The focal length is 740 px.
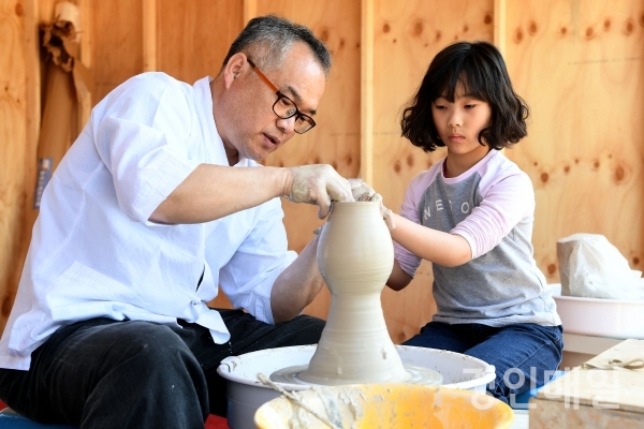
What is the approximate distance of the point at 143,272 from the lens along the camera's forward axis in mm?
1914

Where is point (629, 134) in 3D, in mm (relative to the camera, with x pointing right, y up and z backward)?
(1457, 379, -3510)

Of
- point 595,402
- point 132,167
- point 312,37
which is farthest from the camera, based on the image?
point 312,37

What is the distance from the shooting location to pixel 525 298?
2.29 metres

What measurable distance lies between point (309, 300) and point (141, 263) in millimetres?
567

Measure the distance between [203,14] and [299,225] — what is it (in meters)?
1.42

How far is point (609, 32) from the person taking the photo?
3549mm

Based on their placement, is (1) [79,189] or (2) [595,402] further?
(1) [79,189]

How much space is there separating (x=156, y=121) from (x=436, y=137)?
1119 millimetres

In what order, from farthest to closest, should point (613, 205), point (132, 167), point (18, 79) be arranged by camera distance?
1. point (18, 79)
2. point (613, 205)
3. point (132, 167)

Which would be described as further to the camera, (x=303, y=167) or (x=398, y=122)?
(x=398, y=122)

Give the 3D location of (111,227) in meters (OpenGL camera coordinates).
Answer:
(-0.53, -0.03, -1.85)

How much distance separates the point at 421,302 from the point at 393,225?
2.04 metres

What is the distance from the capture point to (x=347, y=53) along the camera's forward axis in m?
4.13

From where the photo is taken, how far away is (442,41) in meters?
3.89

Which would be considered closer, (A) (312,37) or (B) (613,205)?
(A) (312,37)

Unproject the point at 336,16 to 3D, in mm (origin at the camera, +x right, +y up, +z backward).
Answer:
(81, 1110, -4152)

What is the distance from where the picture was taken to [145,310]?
6.29 ft

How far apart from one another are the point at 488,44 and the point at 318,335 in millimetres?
1115

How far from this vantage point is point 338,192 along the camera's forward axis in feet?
5.57

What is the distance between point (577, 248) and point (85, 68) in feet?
9.94

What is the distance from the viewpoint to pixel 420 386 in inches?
49.9

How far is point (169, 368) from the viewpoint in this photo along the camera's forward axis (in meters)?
1.50
